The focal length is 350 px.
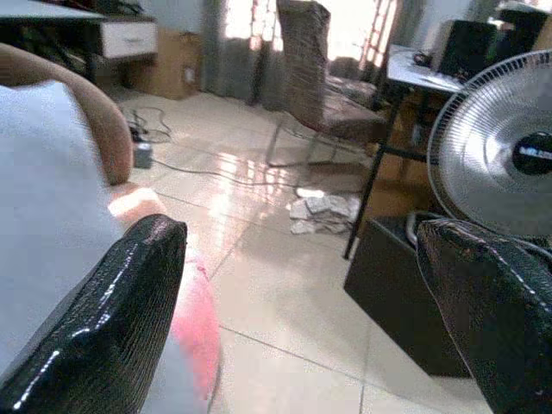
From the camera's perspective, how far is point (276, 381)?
2.972 ft

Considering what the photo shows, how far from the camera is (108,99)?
0.883m

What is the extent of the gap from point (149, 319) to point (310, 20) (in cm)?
145.3

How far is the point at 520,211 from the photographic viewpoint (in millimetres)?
849

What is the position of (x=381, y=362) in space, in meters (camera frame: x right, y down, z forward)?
(0.302, 0.440, 0.992)

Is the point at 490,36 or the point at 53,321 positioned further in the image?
the point at 490,36

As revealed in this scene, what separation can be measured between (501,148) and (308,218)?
32.19 inches

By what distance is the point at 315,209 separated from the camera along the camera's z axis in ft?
4.871

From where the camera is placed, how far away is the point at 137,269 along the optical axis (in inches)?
2.73

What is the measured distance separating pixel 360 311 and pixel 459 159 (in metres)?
0.563

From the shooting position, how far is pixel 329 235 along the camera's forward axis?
4.868 feet

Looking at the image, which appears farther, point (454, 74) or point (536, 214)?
point (454, 74)

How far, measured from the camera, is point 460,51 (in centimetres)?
113.4

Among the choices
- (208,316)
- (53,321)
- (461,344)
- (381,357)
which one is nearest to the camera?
(53,321)

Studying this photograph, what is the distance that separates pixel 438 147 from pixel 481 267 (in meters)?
0.935

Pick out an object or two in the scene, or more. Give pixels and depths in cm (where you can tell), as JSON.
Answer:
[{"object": "chair", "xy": [323, 74]}, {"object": "cardboard box", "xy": [169, 65]}, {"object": "silver fan", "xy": [504, 151], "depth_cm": 83.5}]

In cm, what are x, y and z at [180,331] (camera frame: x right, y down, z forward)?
(-16.8, 22.6, 63.6)

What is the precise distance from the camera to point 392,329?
1.050m
